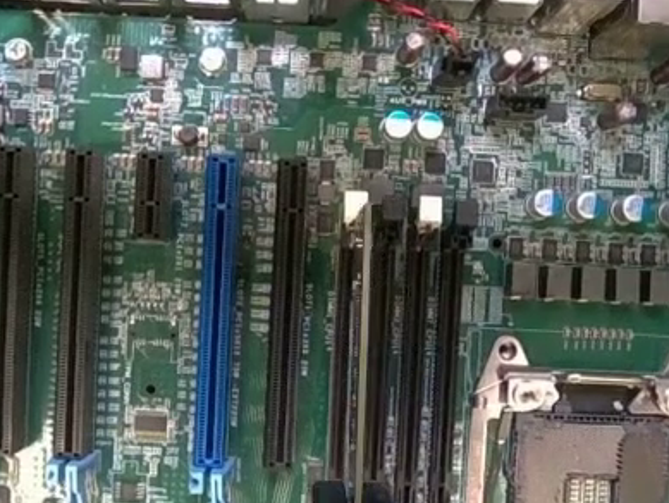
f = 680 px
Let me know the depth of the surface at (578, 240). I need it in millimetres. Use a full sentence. The surface at (578, 240) has a depth from the camera of 211mm.
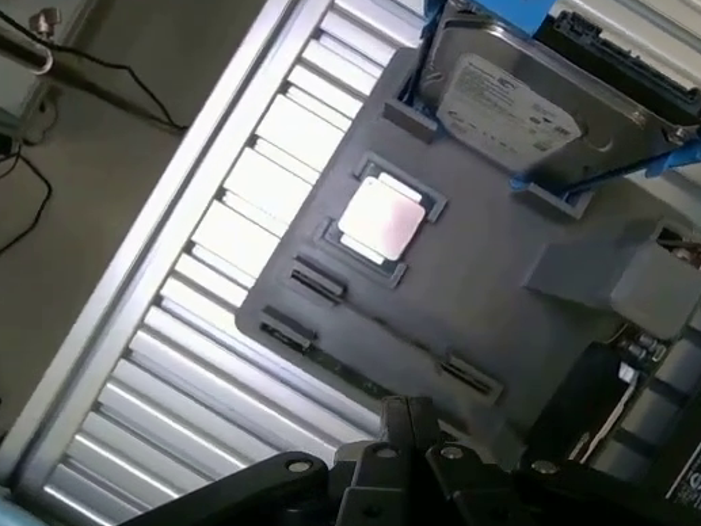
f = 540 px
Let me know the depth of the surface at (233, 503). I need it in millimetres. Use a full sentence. The surface at (233, 503) has a depth from the camera of 88mm.
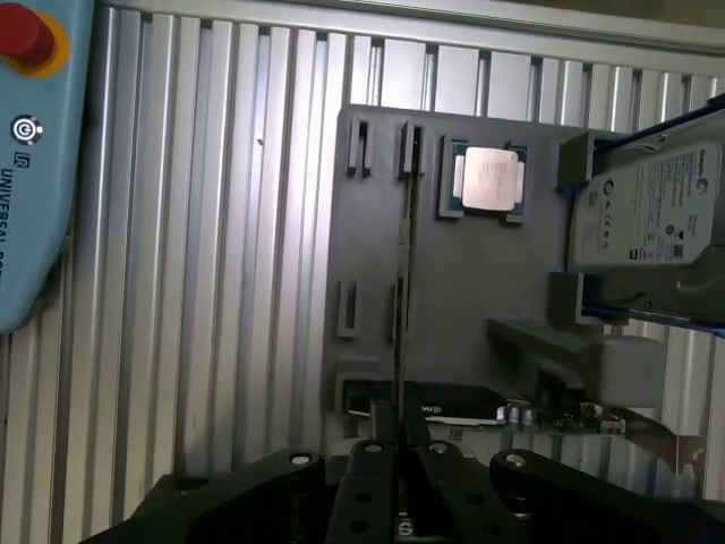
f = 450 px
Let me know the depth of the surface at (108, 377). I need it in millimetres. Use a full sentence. The surface at (108, 377) has a depth from the camera of 303mm.
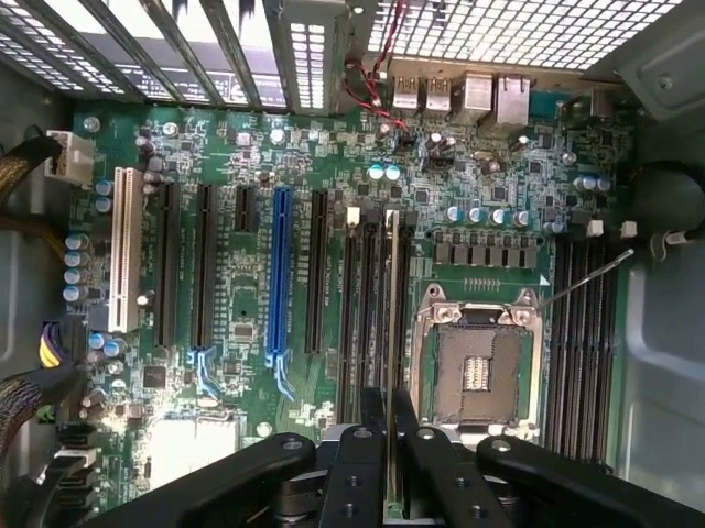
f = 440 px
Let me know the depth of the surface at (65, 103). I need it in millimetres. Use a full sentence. The surface at (65, 103) has a depth from the camera of 231mm.
